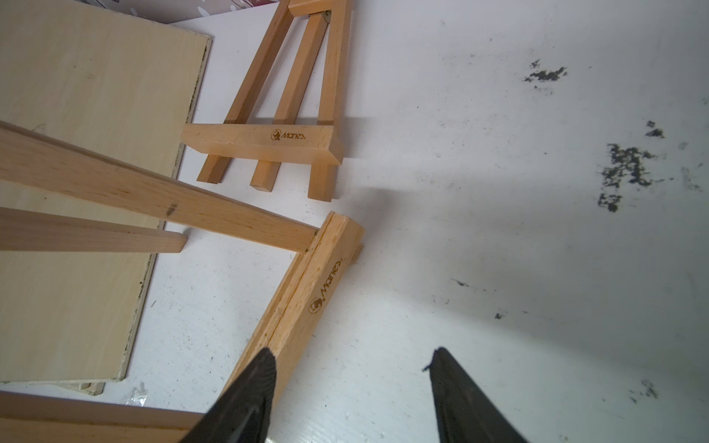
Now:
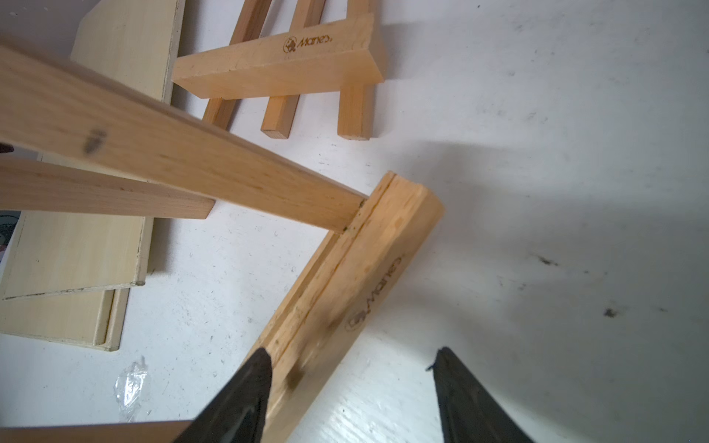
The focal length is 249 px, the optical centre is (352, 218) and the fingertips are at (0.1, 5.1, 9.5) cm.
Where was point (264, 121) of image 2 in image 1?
[253, 179]
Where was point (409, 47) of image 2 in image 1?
[366, 136]
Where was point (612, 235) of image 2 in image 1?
[499, 265]
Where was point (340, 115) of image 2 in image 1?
[310, 183]
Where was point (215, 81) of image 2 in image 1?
[216, 146]
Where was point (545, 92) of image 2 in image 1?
[459, 169]
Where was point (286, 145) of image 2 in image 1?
[269, 197]
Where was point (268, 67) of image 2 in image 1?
[259, 146]
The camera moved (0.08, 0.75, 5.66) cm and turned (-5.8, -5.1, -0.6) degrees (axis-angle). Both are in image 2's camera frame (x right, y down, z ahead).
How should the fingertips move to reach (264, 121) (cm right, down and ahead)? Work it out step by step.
Match in image 1: (253, 179)
Lens distortion: small, but non-square pixels can throw off triangulation
Depth by eye ≈ 20.1 cm
Right of the camera ≈ -7.1 cm
Down from the camera ≈ -7.3 cm
Offset = (right, down, depth) - fingertips = (-7.1, -7.3, 20.1) - (0.1, 5.1, 9.5) = (-7.2, -12.4, 10.6) cm
Would closing now pinch that exact spot? no
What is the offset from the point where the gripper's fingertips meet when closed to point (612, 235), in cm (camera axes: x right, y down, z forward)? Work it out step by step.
Match in image 1: (499, 265)
Lens distortion: small
With the camera's turn undone = (499, 265) rotated by (5.8, 5.1, 0.6) degrees = (528, 243)
Shift in x = 528 - 612 = -84 px
Pixels from centre = 528 - 352 = 176 px
Depth = (focal length · move right - pixels from centre · move ahead) / shift = (249 · 0.08 - 176 · 5.66) / (-84) = (19.92 - 996.16) / (-84) = -976.24 / (-84) = 11.6 cm
Right of the camera = (x - centre x) · depth / focal length = (612 - 352) · 11.6 / 249 = 12.1 cm
Down from the camera = (y - centre y) · depth / focal length = (235 - 218) · 11.6 / 249 = 0.8 cm
Offset = (right, down, depth) - fingertips = (12.1, 0.8, 11.6) - (0.1, 5.1, 9.5) = (12.0, -4.3, 2.1) cm
Would closing now pinch that exact spot? no
